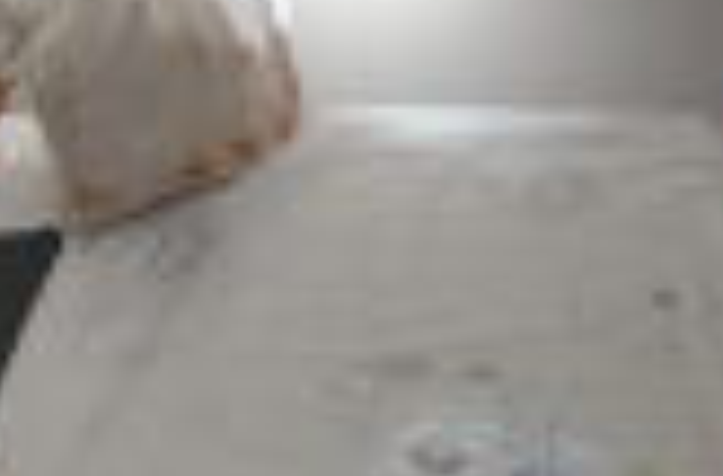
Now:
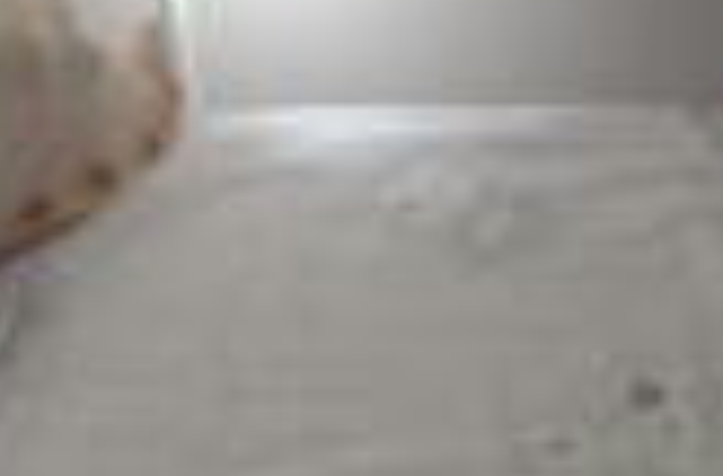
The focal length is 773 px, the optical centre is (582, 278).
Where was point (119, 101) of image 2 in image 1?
[260, 91]
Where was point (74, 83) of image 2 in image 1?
[231, 74]
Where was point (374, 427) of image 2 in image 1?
[479, 311]
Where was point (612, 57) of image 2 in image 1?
[646, 77]
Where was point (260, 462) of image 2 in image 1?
[400, 330]
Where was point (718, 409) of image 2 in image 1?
[715, 309]
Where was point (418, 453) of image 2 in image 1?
[511, 326]
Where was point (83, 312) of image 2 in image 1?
[250, 240]
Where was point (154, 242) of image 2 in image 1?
[299, 195]
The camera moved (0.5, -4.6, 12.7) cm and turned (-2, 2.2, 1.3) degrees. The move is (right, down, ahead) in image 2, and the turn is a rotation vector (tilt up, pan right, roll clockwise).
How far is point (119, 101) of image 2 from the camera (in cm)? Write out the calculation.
Same point in image 1: (260, 91)
Lens distortion: too large to triangulate
Depth ≈ 36.0 cm
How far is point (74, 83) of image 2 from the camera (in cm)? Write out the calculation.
Same point in image 1: (231, 74)
Lens distortion: too large to triangulate
Depth ≈ 31.9 cm
